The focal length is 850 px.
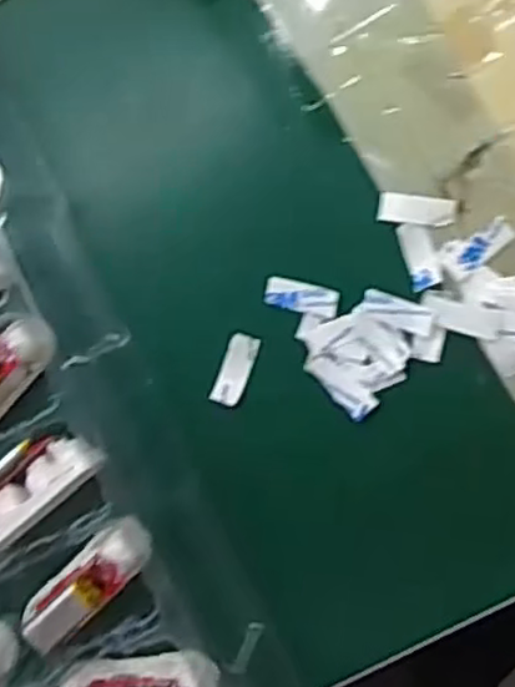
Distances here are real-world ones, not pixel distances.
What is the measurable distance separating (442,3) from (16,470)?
242mm

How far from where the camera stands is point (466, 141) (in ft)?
1.011

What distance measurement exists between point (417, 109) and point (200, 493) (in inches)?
6.58

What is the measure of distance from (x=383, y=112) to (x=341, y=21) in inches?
1.52

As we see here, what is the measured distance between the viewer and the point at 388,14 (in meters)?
0.311

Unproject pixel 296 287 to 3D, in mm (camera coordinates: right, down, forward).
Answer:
(15, -22, 326)

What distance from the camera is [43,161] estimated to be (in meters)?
0.332

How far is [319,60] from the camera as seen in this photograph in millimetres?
313

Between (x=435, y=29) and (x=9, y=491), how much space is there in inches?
9.53

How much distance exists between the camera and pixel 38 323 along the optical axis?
33.2 cm

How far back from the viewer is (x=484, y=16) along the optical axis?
0.304 metres

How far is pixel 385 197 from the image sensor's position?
31.5 centimetres

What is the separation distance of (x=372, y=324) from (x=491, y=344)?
1.73 inches

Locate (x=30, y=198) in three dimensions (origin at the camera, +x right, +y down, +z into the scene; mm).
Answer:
(-89, -57, 330)

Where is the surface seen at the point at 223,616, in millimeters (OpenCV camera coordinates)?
(-13, 103, 334)

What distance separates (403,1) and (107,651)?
0.884 feet

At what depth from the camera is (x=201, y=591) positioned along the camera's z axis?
1.096 feet

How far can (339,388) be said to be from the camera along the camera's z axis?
32.4 centimetres
